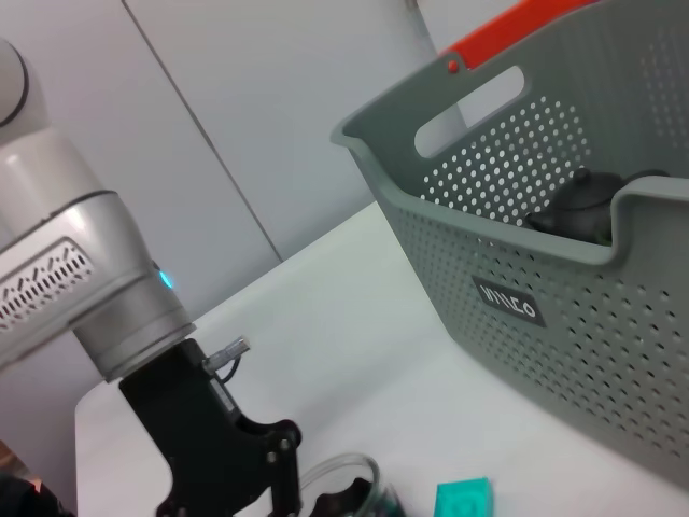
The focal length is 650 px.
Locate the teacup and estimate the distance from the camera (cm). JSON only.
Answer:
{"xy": [347, 488], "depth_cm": 41.3}

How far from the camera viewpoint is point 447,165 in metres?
0.518

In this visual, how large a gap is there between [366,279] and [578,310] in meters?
0.392

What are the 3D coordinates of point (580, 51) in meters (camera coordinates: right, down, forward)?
(0.184, -0.169, 0.528)

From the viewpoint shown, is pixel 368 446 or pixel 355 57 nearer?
pixel 368 446

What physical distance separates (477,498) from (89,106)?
59.9cm

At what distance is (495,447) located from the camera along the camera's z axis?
412 mm

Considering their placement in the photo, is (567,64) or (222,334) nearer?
(567,64)

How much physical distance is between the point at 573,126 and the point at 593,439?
0.279 meters

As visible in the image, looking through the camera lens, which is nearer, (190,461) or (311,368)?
(190,461)

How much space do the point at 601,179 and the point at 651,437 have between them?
249 mm

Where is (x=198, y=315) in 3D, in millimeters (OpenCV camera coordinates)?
(-200, 70, 857)

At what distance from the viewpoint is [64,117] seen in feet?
2.397

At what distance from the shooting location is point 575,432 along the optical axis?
0.393 metres

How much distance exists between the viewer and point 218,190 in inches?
32.10

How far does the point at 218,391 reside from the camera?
0.362 meters

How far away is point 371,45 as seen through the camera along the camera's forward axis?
83.1 cm

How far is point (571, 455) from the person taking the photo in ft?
1.250
